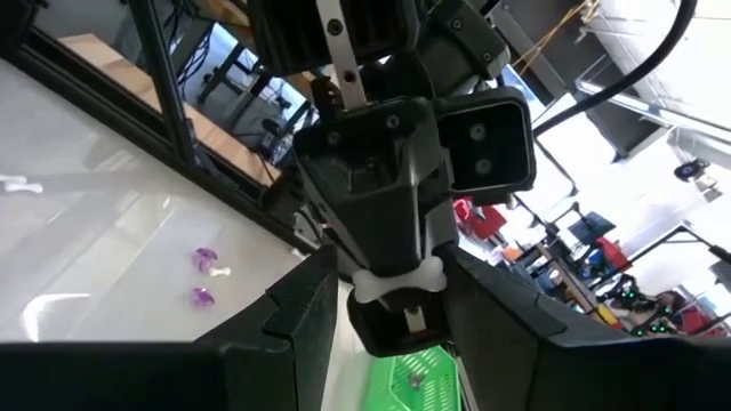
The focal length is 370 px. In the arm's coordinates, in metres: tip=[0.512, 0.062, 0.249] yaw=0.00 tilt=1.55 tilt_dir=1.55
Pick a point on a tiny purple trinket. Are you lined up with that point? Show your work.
Tiny purple trinket: at (201, 297)
Going straight down, the gripper lands at: (399, 265)
Gap right in the picture ≈ -0.015 m
Gap up in the picture ≈ 0.206 m (measured parallel to the ground, though from here the point appears below the landing spot)
Picture right, in the arm's axes = (cos(yaw), sin(yaw)) = (cos(0.00), sin(0.00)) = (1.000, 0.000)
Picture up, in the arm's axes = (-sin(yaw), cos(yaw)) = (0.000, 1.000)
Move = gap right * picture right + gap up * picture up = -0.015 * (1.000, 0.000) + 0.206 * (0.000, 1.000) = (-0.015, 0.206) m
Goal = tip + move = (0.512, 0.062) + (-0.015, 0.206) = (0.497, 0.268) m
Length of the move = sqrt((-0.015)^2 + 0.206^2) = 0.207 m
Lined up (within 0.02 m)? 0.207 >= 0.02, so no
